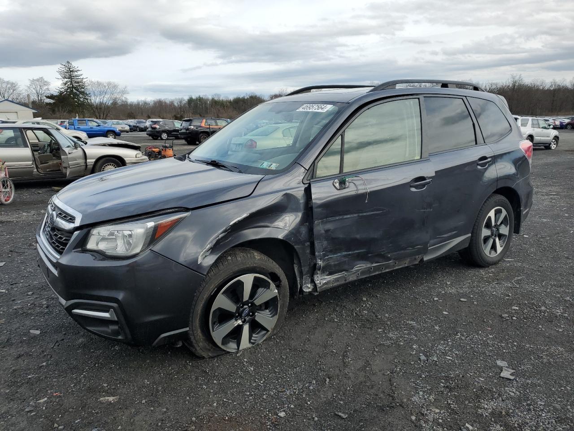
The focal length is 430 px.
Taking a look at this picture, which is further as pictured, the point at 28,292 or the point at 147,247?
the point at 28,292

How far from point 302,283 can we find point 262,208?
686 millimetres

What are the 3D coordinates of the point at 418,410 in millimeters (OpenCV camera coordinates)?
(758, 1122, 2482)

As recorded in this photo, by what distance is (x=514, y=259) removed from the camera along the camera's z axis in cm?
504

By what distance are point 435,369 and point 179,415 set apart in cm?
167

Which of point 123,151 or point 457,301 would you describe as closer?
point 457,301

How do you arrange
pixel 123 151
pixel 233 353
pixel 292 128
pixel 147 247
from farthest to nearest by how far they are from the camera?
pixel 123 151, pixel 292 128, pixel 233 353, pixel 147 247

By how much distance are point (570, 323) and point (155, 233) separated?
3.30 m

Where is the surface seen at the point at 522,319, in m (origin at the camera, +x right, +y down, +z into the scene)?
(1.96, 0.86, 3.58)

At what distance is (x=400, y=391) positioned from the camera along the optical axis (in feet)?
8.70

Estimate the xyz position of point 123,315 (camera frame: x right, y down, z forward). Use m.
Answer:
(-0.96, 0.59, 2.54)

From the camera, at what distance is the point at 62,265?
102 inches

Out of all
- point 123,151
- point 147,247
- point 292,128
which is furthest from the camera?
point 123,151

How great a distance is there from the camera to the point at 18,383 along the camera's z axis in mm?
2725

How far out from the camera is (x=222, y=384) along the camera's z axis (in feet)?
8.91

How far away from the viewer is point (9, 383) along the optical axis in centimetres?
273

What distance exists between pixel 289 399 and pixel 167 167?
2.16 meters

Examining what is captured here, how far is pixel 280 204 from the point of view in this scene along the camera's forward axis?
9.79ft

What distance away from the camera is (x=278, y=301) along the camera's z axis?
10.2ft

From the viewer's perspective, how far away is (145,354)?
306 cm

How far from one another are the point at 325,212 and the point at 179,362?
146 cm

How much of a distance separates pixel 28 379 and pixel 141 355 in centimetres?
69

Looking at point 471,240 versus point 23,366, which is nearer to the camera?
point 23,366
